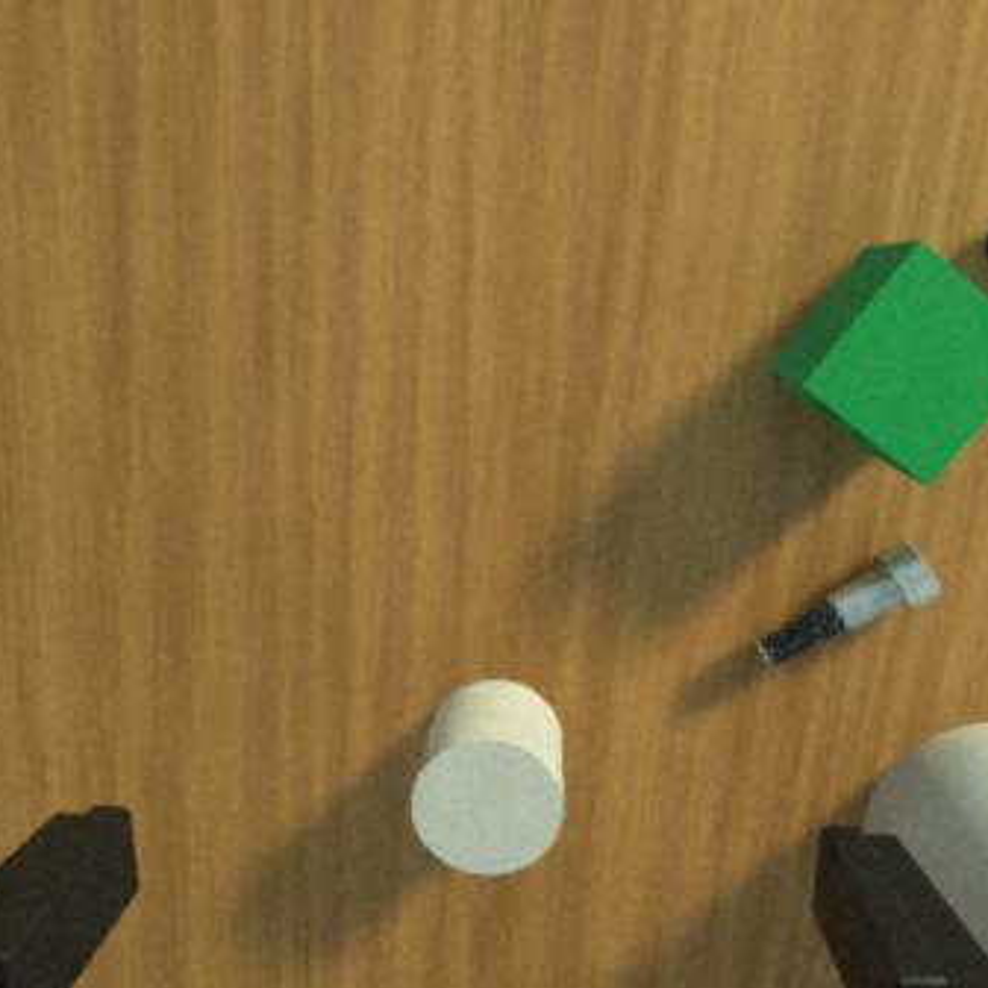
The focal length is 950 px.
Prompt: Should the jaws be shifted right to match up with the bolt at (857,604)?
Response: yes

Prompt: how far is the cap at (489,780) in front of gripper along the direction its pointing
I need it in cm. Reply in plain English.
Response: Along the gripper's pointing direction, the cap at (489,780) lies ahead of the fingertips by 2.6 cm.

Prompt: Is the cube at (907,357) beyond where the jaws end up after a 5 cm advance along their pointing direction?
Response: no

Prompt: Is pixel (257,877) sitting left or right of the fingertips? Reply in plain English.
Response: Relative to the end effector, pixel (257,877) falls on the left.

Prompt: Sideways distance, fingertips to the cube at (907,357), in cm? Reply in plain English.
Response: For the fingers to line up with the cube at (907,357), the hand should shift 6.5 cm right.

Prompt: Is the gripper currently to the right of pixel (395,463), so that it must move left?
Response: yes

